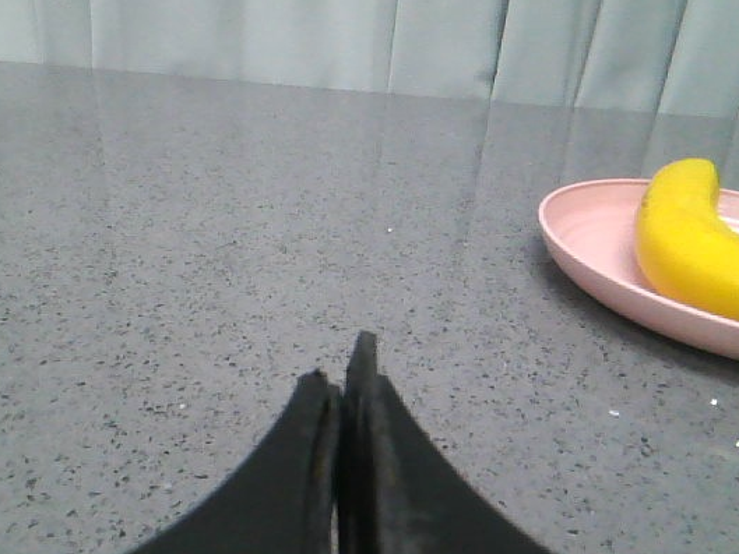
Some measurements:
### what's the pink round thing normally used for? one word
serving

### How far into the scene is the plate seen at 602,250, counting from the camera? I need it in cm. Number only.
38.3

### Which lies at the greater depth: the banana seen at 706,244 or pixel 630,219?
pixel 630,219

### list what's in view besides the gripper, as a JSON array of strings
["banana", "plate", "speckled tabletop"]

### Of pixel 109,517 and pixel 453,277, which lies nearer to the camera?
pixel 109,517

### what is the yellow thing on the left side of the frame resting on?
it's on the right side, resting on a pink dish

